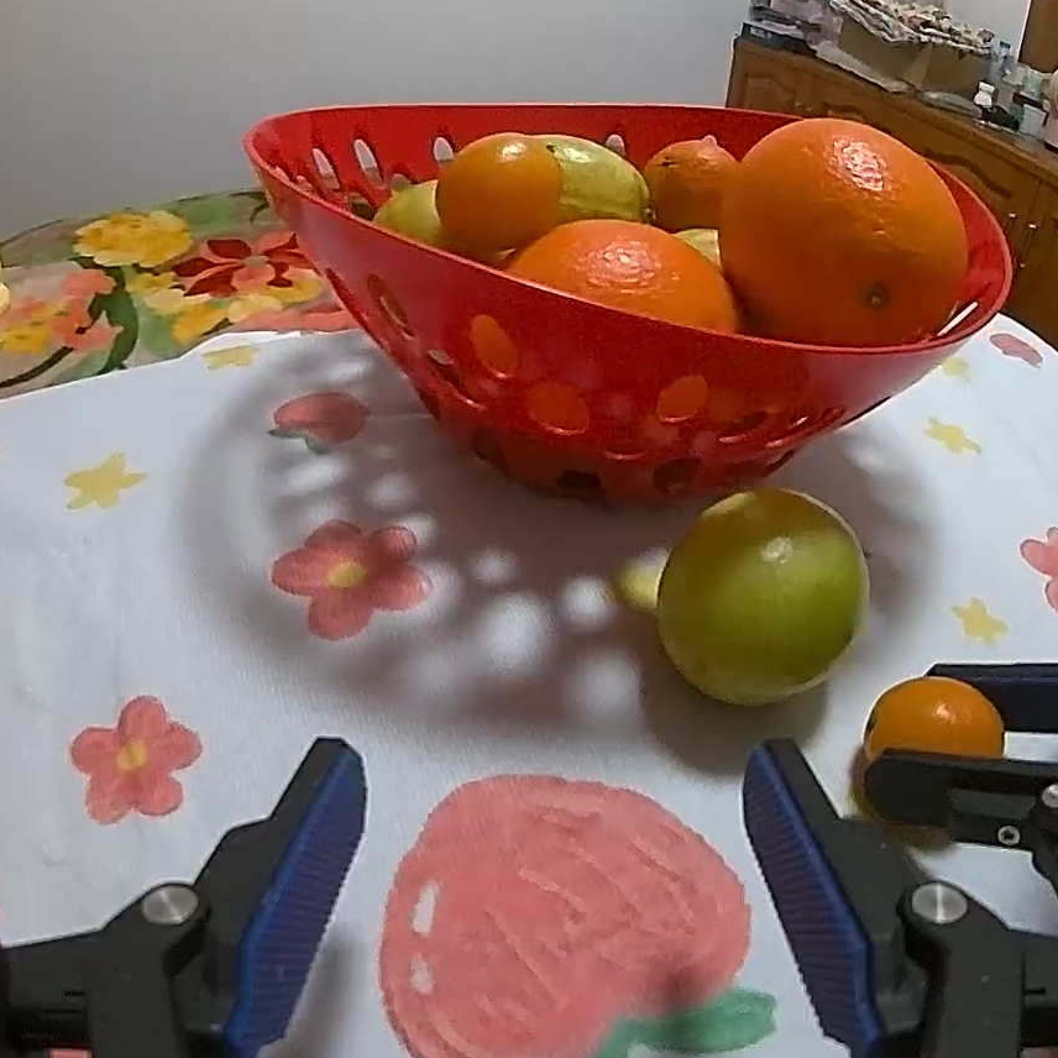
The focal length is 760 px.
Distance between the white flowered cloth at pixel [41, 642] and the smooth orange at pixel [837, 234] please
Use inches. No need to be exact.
10in
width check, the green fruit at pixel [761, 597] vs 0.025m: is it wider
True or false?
true
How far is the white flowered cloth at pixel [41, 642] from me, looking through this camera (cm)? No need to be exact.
18cm
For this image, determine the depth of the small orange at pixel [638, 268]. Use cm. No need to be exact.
20cm
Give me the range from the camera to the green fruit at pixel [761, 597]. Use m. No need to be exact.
0.16m
